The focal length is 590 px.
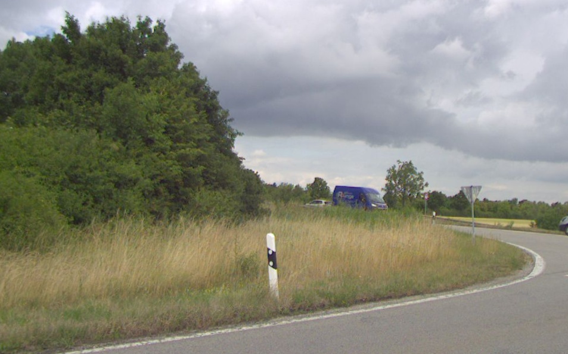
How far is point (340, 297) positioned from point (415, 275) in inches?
116

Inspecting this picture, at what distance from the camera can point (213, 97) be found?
33912 millimetres

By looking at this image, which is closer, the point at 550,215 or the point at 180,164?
the point at 180,164

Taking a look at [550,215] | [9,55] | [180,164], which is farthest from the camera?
[550,215]

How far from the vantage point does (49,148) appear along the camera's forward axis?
1920 centimetres

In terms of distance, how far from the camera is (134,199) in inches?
810

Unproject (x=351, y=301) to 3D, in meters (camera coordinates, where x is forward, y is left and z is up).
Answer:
(8.77, -1.01, -1.80)

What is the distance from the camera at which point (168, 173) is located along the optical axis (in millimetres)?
23533

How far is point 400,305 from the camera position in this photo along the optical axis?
846 cm

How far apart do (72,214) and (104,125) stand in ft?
19.5

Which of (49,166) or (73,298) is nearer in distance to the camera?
(73,298)

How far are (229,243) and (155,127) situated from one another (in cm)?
1354

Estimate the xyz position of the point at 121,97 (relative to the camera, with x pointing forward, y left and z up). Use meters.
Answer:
(23.40, 6.50, 3.03)

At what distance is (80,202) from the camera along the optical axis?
18250 millimetres

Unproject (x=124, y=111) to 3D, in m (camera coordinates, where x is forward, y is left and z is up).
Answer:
(23.43, 6.38, 2.51)

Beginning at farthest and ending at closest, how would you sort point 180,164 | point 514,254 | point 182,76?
point 182,76 > point 180,164 > point 514,254

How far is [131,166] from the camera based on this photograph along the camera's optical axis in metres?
21.6

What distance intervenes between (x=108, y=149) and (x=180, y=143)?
13.3 feet

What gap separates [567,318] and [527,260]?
28.6 feet

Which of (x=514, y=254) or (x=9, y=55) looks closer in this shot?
(x=514, y=254)

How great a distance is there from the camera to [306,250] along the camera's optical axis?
42.1 feet

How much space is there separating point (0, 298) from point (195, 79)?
2247 centimetres

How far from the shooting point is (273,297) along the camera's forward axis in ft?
27.0
